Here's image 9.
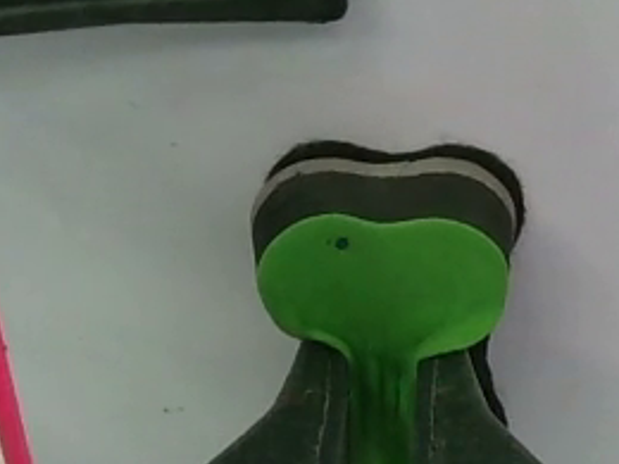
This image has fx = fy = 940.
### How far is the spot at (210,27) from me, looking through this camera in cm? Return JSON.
{"estimate_cm": 12.8}

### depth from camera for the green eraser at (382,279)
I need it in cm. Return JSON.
{"estimate_cm": 12.4}

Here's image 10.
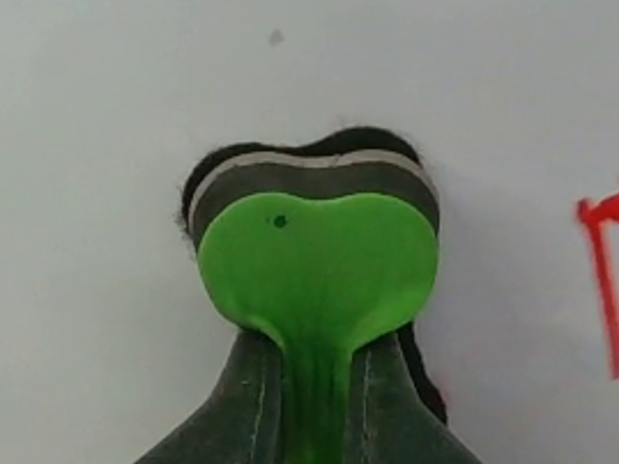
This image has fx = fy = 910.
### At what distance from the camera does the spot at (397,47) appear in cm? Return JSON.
{"estimate_cm": 13.5}

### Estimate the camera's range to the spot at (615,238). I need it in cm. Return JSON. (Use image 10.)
{"estimate_cm": 15.2}

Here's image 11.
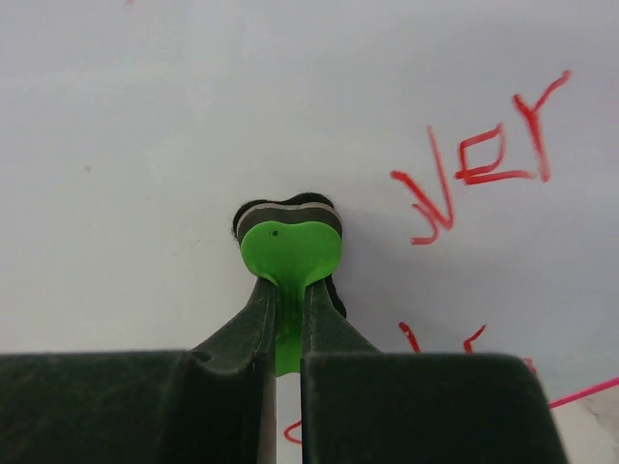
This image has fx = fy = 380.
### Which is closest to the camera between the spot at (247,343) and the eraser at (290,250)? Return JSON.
{"estimate": "spot at (247,343)"}

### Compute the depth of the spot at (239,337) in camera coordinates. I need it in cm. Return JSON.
{"estimate_cm": 8.4}

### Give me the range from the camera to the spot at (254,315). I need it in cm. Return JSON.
{"estimate_cm": 9.7}

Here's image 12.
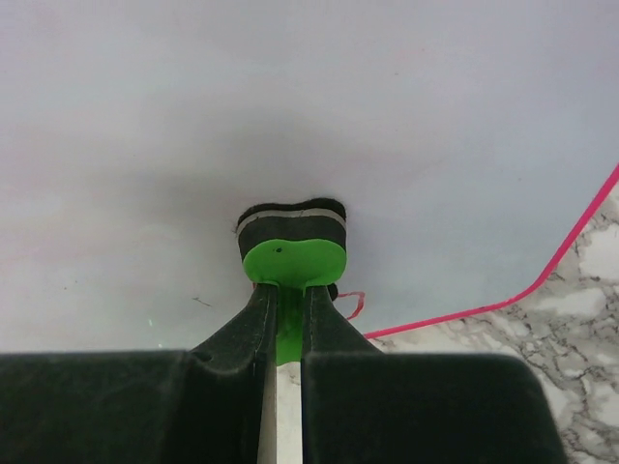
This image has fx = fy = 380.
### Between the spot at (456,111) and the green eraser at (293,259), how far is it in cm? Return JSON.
{"estimate_cm": 7.0}

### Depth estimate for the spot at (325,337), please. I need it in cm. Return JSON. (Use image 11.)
{"estimate_cm": 8.2}

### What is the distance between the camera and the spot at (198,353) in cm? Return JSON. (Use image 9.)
{"estimate_cm": 16.3}

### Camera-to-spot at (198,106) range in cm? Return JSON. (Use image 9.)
{"estimate_cm": 13.4}

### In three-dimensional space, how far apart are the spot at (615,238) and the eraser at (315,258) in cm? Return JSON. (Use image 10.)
{"estimate_cm": 5.8}

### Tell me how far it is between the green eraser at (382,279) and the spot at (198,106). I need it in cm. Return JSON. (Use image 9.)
{"estimate_cm": 3.6}

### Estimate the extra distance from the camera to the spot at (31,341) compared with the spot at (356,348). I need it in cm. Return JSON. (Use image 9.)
{"estimate_cm": 3.6}

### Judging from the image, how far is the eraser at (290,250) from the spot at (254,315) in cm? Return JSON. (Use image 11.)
{"estimate_cm": 2.9}

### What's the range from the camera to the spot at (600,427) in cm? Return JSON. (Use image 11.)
{"estimate_cm": 21.2}

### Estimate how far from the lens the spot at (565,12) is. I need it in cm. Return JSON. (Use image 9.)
{"estimate_cm": 11.9}

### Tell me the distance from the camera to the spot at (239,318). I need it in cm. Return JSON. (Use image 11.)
{"estimate_cm": 9.6}

